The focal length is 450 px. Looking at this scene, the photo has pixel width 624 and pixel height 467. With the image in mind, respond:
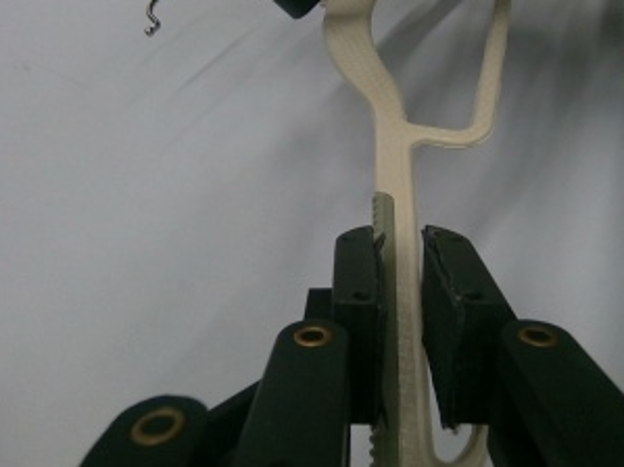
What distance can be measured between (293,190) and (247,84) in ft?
0.23

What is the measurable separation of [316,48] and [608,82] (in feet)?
0.46

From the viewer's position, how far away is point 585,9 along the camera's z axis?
0.702ft

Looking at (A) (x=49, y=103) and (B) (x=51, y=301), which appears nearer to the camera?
(B) (x=51, y=301)

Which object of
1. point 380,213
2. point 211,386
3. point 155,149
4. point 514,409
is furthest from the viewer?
point 155,149

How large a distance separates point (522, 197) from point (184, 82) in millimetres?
175

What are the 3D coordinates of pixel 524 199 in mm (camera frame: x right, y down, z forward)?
(84, -14, 172)

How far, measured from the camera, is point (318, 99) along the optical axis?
0.714 ft

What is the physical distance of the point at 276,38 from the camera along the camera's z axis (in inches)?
9.60

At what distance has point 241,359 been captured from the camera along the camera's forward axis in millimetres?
164

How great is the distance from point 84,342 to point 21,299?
0.04m

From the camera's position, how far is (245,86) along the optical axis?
231 millimetres

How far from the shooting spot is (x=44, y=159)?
0.761ft

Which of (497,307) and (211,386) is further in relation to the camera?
(211,386)

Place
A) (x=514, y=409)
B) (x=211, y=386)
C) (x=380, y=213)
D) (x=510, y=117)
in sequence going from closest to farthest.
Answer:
(x=514, y=409) < (x=380, y=213) < (x=211, y=386) < (x=510, y=117)

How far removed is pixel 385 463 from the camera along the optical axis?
0.272ft

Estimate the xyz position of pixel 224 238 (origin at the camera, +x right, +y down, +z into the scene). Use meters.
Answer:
(-0.035, 0.002, 0.190)

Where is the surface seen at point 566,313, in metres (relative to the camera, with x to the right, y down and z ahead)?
(0.088, 0.028, 0.148)

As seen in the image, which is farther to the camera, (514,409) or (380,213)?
(380,213)

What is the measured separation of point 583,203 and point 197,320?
155mm

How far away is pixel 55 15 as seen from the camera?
0.29 metres

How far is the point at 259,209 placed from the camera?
19.4 cm

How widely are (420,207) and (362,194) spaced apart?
0.082ft
